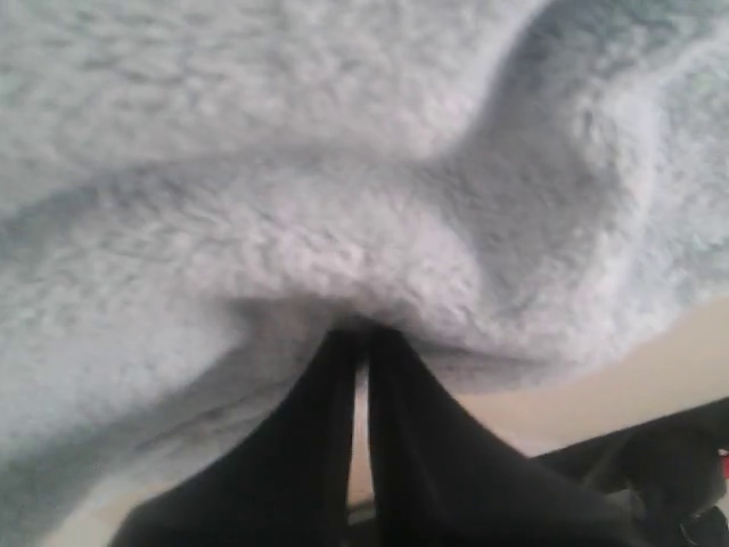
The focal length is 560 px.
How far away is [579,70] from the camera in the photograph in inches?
3.27

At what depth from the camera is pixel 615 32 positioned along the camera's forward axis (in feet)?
0.264

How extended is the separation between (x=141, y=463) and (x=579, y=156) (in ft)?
0.402

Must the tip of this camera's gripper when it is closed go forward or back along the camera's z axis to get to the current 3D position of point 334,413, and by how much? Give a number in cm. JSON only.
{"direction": "back", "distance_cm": 3.6}

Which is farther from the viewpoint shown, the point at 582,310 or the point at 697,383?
the point at 697,383

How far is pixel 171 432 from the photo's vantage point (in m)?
0.135

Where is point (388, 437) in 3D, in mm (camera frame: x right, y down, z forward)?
(4, 29, 87)

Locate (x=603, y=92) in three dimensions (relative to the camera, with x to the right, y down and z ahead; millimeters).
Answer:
(36, -23, 84)

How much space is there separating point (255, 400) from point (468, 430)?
6.7 cm

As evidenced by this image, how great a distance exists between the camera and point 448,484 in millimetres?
61

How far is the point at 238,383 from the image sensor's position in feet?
0.411

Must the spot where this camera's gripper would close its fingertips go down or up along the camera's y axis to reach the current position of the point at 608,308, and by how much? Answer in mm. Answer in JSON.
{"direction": "up", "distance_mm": 20}

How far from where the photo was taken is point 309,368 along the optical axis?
96mm

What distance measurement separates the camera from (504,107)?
0.293 feet

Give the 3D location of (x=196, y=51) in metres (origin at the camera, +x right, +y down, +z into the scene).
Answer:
(-0.021, -0.025, 0.072)

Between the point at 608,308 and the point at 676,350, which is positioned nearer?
the point at 608,308

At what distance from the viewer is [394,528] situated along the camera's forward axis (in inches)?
3.08

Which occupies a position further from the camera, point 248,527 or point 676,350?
point 676,350

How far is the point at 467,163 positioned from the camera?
0.095 metres

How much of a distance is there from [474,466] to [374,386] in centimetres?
3.9

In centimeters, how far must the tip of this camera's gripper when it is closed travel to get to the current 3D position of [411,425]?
4.2

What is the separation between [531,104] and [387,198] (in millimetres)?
27

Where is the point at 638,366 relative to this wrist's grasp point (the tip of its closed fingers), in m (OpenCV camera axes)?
(0.076, 0.001, 0.040)

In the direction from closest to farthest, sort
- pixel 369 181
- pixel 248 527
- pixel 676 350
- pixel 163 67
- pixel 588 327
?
pixel 248 527, pixel 163 67, pixel 369 181, pixel 588 327, pixel 676 350

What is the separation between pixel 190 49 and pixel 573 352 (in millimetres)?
92

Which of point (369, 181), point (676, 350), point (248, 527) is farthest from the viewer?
point (676, 350)
